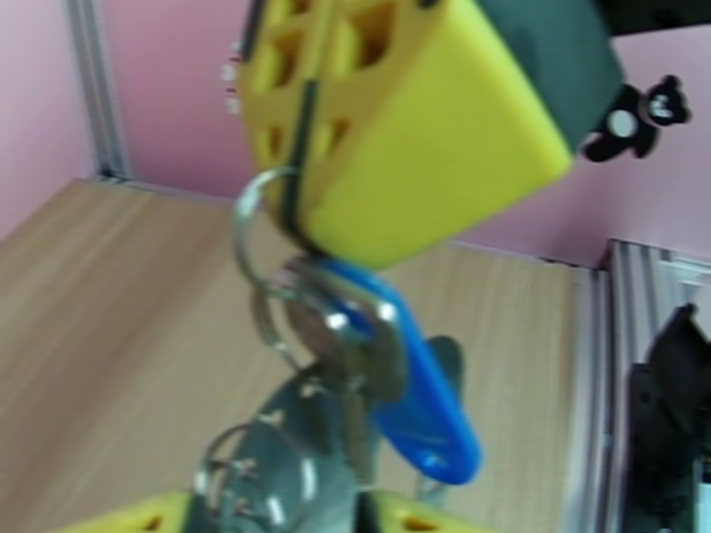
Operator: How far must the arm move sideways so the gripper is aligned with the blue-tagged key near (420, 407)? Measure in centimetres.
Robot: right: 2.0 centimetres
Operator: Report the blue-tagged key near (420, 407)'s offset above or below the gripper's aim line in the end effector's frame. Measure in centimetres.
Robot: up: 1.8 centimetres
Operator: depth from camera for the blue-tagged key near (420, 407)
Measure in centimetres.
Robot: 8.8 centimetres
